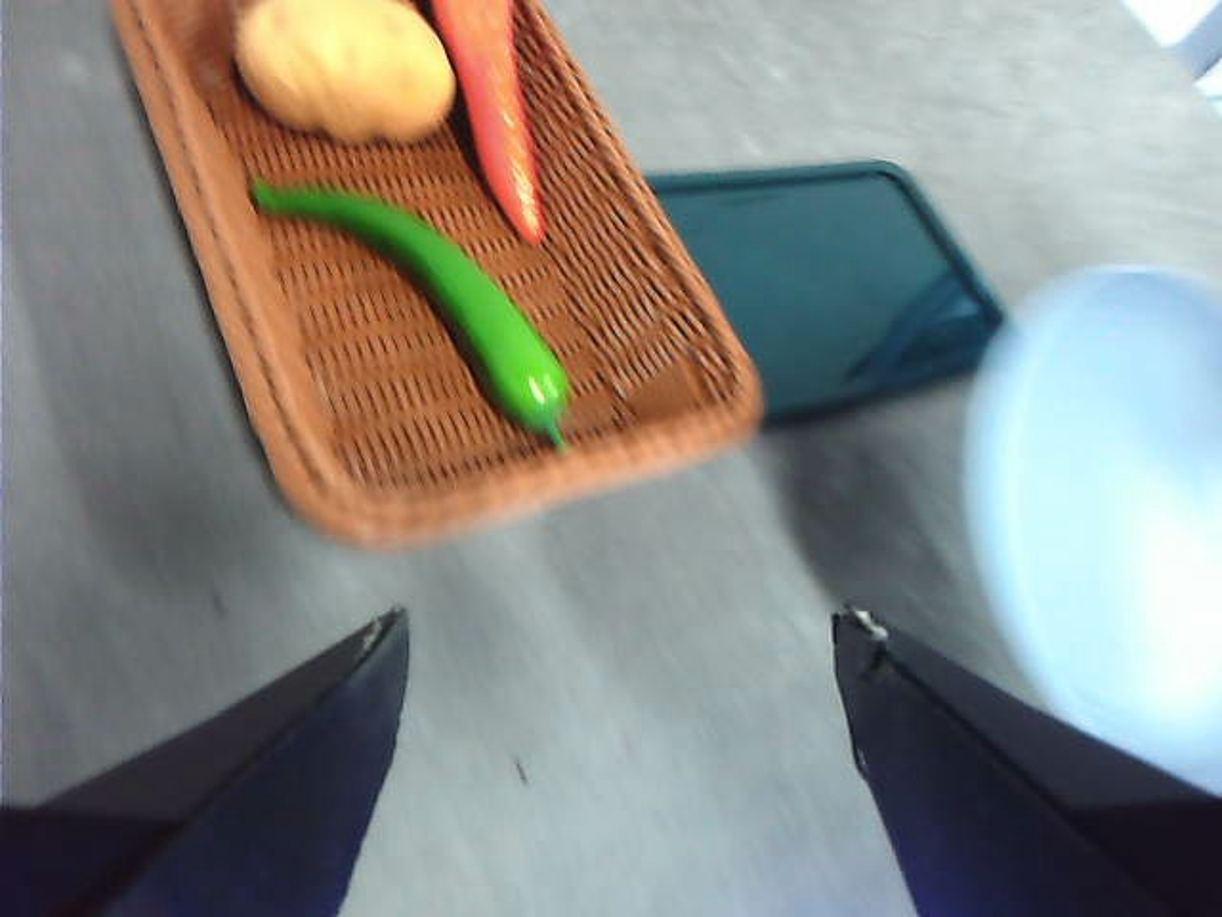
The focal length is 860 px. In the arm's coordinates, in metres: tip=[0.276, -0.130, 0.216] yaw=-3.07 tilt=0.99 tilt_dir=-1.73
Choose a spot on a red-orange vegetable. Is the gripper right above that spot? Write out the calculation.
Red-orange vegetable: pixel (491, 117)
Going straight down, the gripper lands at: (427, 860)
Gap right in the picture ≈ -0.017 m (measured in the arm's xy plane; from this camera angle, the point appears right of the landing spot)
Gap up in the picture ≈ 0.305 m
Picture right, in the arm's axes = (cos(yaw), sin(yaw)) = (cos(-3.07), sin(-3.07)) = (-0.997, -0.072)
Picture up, in the arm's axes = (-sin(yaw), cos(yaw)) = (0.072, -0.997)
Move = gap right * picture right + gap up * picture up = -0.017 * (-0.997, -0.072) + 0.305 * (0.072, -0.997) = (0.039, -0.303) m
Goal = tip + move = (0.276, -0.130) + (0.039, -0.303) = (0.315, -0.433) m
Distance to move = sqrt(0.039^2 + (-0.303)^2) = 0.305 m
Lined up (within 0.02 m)? 0.305 >= 0.02, so no
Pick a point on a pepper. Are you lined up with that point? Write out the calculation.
Pepper: pixel (478, 310)
Going straight down, the gripper lands at: (427, 860)
Gap right in the picture ≈ -0.012 m (measured in the arm's xy plane; from this camera angle, the point appears right of the landing spot)
Gap up in the picture ≈ 0.200 m
Picture right, in the arm's axes = (cos(yaw), sin(yaw)) = (cos(-3.07), sin(-3.07)) = (-0.997, -0.072)
Picture up, in the arm's axes = (-sin(yaw), cos(yaw)) = (0.072, -0.997)
Move = gap right * picture right + gap up * picture up = -0.012 * (-0.997, -0.072) + 0.200 * (0.072, -0.997) = (0.026, -0.199) m
Goal = tip + move = (0.276, -0.130) + (0.026, -0.199) = (0.302, -0.329) m
Distance to move = sqrt(0.026^2 + (-0.199)^2) = 0.201 m
Lined up (within 0.02 m)? 0.201 >= 0.02, so no
